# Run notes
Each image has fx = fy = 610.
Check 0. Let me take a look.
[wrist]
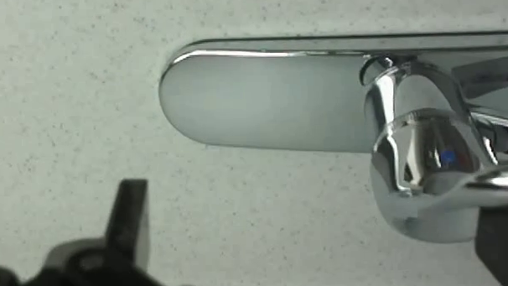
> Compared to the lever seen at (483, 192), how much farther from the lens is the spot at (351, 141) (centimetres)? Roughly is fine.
About 16cm further away.
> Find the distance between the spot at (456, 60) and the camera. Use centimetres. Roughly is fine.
30cm or so.
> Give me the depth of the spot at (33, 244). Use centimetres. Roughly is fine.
39cm from the camera.
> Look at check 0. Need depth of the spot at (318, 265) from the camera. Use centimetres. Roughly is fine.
38cm, roughly.
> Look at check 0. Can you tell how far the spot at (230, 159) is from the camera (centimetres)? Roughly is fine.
Around 35cm.
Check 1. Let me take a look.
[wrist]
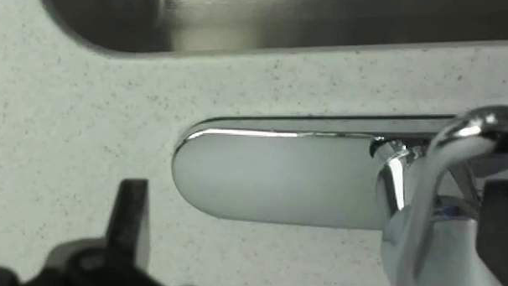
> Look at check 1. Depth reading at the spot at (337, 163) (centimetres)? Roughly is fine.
Somewhere near 31cm.
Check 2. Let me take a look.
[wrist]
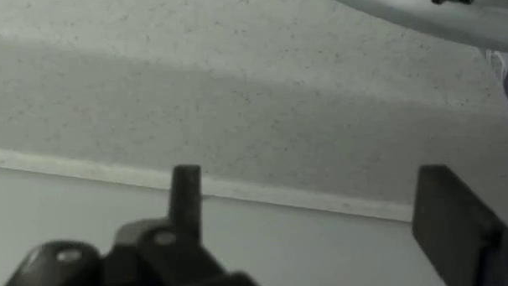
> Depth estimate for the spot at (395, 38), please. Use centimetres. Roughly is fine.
I'd say 39cm.
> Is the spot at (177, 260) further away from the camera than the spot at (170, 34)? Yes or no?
no
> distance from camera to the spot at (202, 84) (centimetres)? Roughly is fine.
I'd say 38cm.
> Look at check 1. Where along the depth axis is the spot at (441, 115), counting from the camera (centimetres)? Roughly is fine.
Around 31cm.
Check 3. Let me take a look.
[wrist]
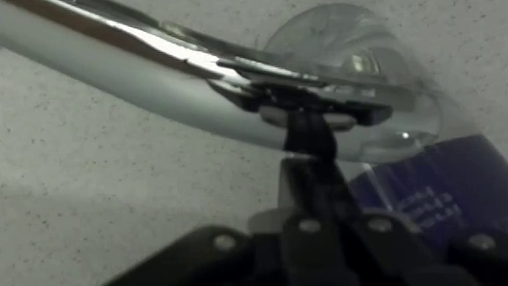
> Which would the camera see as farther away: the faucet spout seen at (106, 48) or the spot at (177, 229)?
the spot at (177, 229)
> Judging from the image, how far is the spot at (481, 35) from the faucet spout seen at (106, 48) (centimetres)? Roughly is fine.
Approximately 25cm.
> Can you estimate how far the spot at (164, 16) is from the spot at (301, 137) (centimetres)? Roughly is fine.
~15cm
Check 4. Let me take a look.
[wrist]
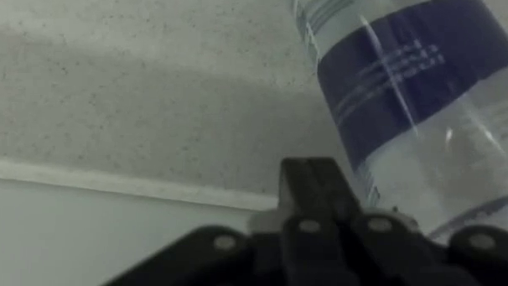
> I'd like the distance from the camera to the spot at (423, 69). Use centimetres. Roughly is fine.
25cm, roughly.
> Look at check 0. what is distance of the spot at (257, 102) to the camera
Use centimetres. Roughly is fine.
Approximately 32cm.
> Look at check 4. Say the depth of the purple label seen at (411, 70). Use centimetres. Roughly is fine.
About 25cm.
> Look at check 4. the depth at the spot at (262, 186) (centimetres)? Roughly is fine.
It's about 35cm away.
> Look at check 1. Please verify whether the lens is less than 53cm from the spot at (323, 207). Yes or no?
yes
